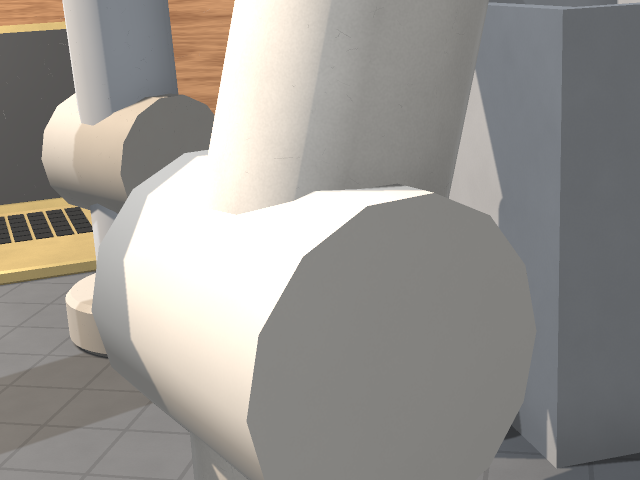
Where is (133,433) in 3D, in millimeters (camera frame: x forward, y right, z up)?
(548, -103, -107)

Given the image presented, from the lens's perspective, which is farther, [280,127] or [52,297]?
[52,297]

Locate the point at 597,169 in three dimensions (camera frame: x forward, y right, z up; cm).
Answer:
(45.2, 12.6, 3.2)

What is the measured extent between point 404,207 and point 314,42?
0.173 feet

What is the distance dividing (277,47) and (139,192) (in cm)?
8.2

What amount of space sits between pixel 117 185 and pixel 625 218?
0.31m

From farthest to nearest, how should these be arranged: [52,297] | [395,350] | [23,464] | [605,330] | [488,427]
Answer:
[52,297] → [23,464] → [605,330] → [488,427] → [395,350]

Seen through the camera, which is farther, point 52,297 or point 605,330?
point 52,297

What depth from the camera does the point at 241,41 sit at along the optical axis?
0.29 metres

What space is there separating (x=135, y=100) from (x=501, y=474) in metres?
0.32

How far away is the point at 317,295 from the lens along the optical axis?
0.25 meters

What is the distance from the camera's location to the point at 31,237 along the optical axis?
3.029 ft

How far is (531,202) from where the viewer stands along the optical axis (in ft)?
1.57

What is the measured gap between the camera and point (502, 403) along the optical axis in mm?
300

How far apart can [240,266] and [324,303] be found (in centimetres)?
2.7

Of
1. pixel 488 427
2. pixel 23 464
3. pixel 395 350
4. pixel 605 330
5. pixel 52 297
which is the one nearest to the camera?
pixel 395 350

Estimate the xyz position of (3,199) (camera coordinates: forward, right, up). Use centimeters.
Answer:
(103.0, -32.9, 4.2)

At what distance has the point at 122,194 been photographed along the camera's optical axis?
0.62 m

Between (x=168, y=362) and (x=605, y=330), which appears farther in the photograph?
(x=605, y=330)

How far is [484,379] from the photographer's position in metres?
0.29

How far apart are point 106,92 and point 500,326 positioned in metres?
0.40

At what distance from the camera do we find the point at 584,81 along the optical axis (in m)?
0.44

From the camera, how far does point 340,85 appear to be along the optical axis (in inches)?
10.80
